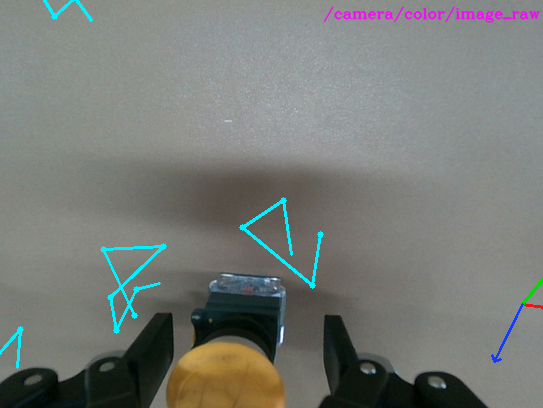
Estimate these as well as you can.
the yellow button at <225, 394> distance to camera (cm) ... 11.1
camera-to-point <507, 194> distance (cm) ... 17.9
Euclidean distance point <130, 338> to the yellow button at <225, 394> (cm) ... 10.6
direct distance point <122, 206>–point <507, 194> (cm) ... 19.7
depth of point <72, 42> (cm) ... 17.3
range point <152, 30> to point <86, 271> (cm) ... 12.8
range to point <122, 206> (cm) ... 18.4
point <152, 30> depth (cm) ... 17.1
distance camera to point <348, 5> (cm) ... 16.7
